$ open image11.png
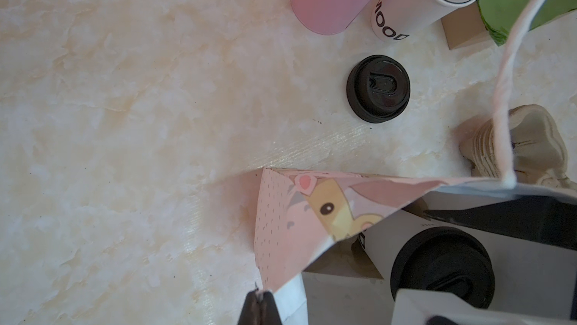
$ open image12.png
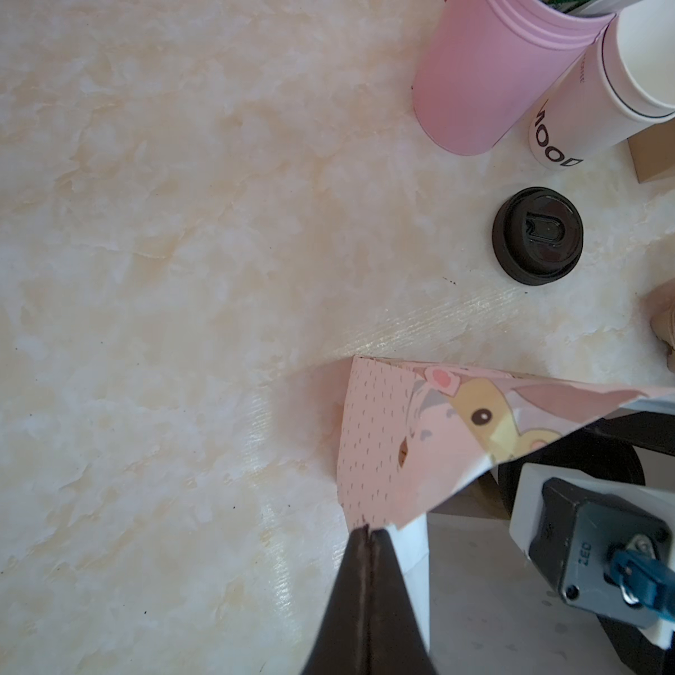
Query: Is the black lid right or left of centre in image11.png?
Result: Right.
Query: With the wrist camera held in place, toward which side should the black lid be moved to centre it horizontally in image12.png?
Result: Left.
